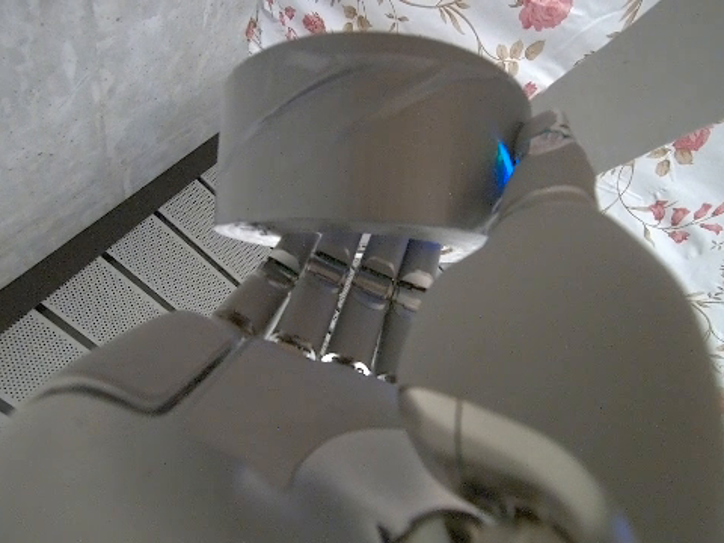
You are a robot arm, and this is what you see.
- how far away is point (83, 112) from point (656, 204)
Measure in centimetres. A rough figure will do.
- 105 centimetres
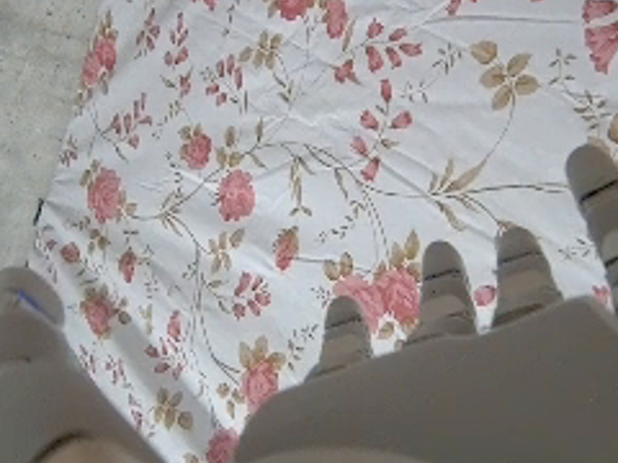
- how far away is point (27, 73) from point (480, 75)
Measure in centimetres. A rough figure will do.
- 79 centimetres
